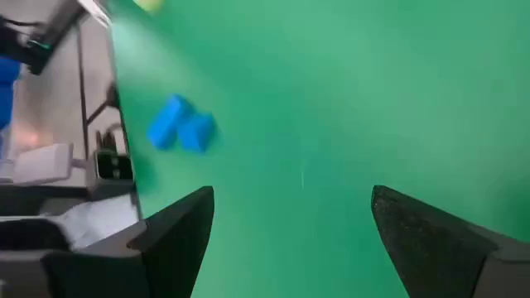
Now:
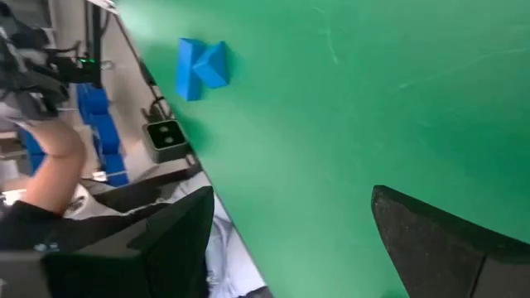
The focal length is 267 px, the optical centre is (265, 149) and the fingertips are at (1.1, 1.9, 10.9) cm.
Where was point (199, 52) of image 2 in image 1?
[187, 113]
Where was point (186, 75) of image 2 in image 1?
[164, 127]
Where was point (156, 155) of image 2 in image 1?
[98, 184]
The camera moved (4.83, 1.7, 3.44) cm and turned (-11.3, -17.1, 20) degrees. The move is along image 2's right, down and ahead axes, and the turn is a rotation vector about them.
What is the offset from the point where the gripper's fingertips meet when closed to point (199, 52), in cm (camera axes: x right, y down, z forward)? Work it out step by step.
In image 1: (187, 113)
Lens distortion: small
Corrected for the turn = (187, 113) rotated by (11.3, 17.1, -20) degrees = (250, 76)
Shift in x = 250 - 199 = 51 px
Pixels from centre = 250 - 265 = -15 px
Depth = (focal length · move right - pixels from centre · move ahead) / shift = (267 · 4.83 - (-15) · 3.44) / 51 = (1289.61 - (-51.6)) / 51 = 1341.21 / 51 = 26.3 cm
Right of the camera = (x - centre x) · depth / focal length = (199 - 265) · 26.3 / 267 = -6.5 cm
Down from the camera = (y - centre y) · depth / focal length = (52 - 149) · 26.3 / 267 = -9.6 cm
Offset = (right, down, depth) - fingertips = (-6.5, -9.6, 26.3) - (1.1, 1.9, 10.9) = (-7.6, -11.5, 15.4) cm
Between the fingers? no
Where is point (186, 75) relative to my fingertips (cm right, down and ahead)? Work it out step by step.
In image 1: (164, 127)
Lens distortion: small
Corrected for the turn = (164, 127) rotated by (11.3, 17.1, -20) degrees = (235, 98)
Shift in x = 235 - 186 = 49 px
Pixels from centre = 235 - 265 = -30 px
Depth = (focal length · move right - pixels from centre · move ahead) / shift = (267 · 4.83 - (-30) · 3.44) / 49 = (1289.61 - (-103.2)) / 49 = 1392.81 / 49 = 28.4 cm
Right of the camera = (x - centre x) · depth / focal length = (186 - 265) · 28.4 / 267 = -8.4 cm
Down from the camera = (y - centre y) · depth / focal length = (75 - 149) · 28.4 / 267 = -7.9 cm
Offset = (right, down, depth) - fingertips = (-8.4, -7.9, 28.4) - (1.1, 1.9, 10.9) = (-9.5, -9.8, 17.5) cm
Between the fingers? no
